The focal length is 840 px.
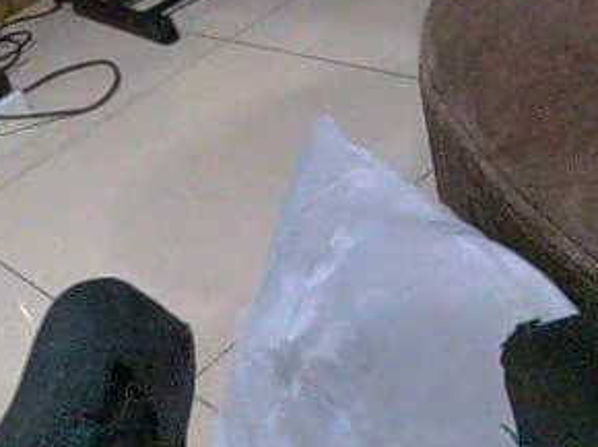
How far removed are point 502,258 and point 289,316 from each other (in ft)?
0.282

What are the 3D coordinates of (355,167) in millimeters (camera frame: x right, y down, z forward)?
(25, -25, 379)

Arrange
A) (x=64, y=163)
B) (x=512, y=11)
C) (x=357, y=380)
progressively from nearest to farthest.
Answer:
(x=357, y=380) < (x=512, y=11) < (x=64, y=163)

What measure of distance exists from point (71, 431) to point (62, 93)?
1403 millimetres

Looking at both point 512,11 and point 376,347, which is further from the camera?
point 512,11

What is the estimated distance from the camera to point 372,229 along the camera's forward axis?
0.335 metres

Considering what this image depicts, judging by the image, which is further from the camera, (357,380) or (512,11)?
(512,11)

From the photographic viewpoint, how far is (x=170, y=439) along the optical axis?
0.085 meters

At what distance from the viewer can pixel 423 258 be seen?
1.015 feet

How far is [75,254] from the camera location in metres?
1.016

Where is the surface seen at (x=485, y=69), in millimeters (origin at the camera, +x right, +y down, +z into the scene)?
(84, -70, 385)

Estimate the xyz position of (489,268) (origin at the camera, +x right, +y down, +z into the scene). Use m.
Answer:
(0.067, 0.016, 0.298)

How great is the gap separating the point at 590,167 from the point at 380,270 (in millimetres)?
84

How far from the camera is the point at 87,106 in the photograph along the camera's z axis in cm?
133.7

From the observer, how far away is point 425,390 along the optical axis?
0.268 meters

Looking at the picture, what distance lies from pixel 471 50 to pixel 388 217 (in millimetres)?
113

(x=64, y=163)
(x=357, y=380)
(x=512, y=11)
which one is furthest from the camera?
(x=64, y=163)

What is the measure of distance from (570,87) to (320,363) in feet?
0.488

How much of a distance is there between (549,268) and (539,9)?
0.137 metres

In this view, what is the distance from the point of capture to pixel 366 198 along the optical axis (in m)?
0.356

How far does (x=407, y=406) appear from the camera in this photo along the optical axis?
270 millimetres

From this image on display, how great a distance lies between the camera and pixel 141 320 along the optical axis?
89 mm
